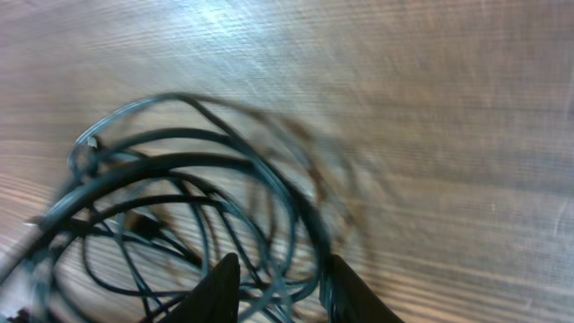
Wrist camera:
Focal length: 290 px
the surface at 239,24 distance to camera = 4.6 inches.
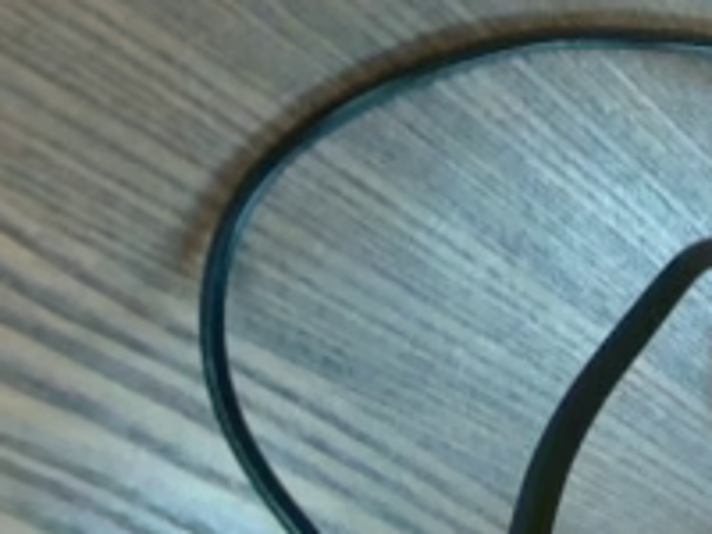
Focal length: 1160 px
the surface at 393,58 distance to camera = 6.3 inches.
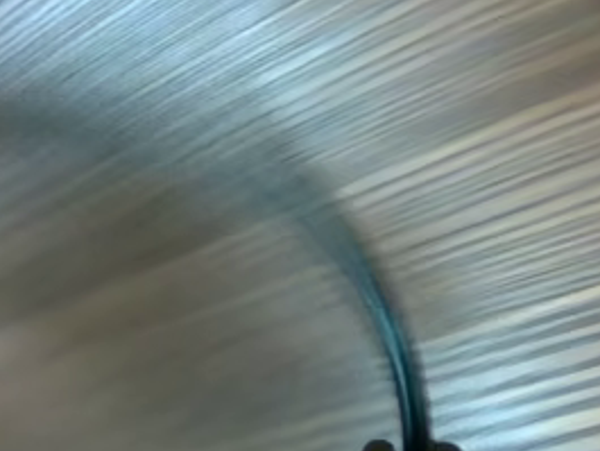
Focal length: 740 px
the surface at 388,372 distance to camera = 6.1 inches.
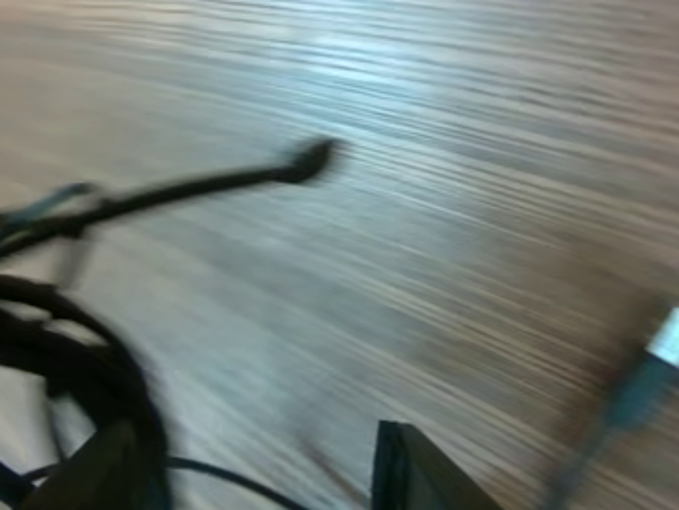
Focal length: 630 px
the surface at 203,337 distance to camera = 9.6 inches.
